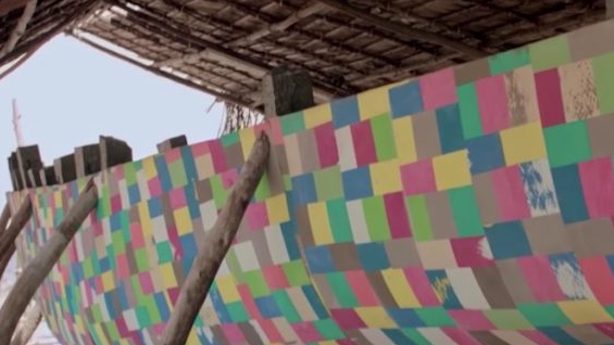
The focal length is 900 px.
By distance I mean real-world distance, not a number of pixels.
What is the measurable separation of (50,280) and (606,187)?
3494 millimetres

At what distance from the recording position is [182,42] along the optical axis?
27.3 feet

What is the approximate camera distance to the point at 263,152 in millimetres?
2733

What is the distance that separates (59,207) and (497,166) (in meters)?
2.64

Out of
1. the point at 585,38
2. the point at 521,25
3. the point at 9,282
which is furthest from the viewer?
the point at 9,282

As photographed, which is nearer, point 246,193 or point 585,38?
point 585,38

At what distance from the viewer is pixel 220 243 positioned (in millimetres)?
2521

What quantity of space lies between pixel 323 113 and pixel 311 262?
0.46 m

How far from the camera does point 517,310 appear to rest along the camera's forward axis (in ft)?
7.23

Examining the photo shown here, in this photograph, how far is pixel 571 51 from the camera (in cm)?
192

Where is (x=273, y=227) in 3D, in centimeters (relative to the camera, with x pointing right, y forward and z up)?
(-10, 278, -17)

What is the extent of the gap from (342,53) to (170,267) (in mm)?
4706

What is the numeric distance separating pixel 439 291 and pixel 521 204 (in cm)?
40

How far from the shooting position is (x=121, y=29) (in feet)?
27.6

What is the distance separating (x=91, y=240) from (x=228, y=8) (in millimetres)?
3994

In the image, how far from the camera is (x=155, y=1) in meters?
7.75

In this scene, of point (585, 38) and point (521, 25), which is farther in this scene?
point (521, 25)

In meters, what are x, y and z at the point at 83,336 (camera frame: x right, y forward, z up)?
(-1.09, 4.42, -0.80)

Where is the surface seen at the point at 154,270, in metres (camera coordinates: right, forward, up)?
(-0.57, 3.39, -0.37)

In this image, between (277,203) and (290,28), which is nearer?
(277,203)

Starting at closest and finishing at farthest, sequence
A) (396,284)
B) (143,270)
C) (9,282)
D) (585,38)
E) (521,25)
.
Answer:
(585,38) < (396,284) < (143,270) < (521,25) < (9,282)

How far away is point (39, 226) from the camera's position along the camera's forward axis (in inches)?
182

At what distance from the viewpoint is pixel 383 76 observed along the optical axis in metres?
7.84
